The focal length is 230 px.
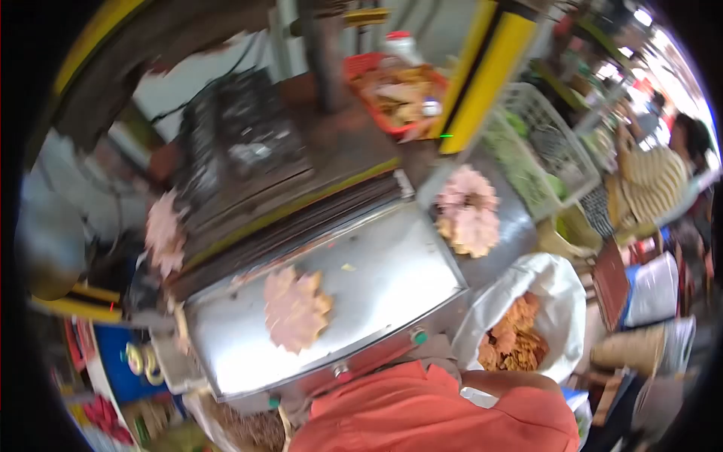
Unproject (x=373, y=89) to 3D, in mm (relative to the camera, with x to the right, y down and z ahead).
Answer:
(-3, -304, 430)

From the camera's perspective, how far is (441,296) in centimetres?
41.2

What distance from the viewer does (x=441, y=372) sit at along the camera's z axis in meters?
0.381

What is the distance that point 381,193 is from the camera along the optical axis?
39.0cm

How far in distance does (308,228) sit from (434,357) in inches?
13.80

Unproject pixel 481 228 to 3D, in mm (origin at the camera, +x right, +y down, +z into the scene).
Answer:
(189, -5, 382)

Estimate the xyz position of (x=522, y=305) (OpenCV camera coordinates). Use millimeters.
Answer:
(490, 245, 625)

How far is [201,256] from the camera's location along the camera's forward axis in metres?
0.288

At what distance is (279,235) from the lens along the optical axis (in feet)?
1.134

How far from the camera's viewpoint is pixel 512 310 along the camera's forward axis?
24.15 inches

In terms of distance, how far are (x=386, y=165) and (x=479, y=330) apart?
0.425 m

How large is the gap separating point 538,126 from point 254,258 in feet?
3.363

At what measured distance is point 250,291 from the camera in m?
0.366

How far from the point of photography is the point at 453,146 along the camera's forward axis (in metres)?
0.224

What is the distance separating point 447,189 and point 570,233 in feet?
3.135

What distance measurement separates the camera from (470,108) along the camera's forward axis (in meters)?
0.175

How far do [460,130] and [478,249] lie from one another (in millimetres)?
239

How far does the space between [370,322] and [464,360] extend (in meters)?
0.257
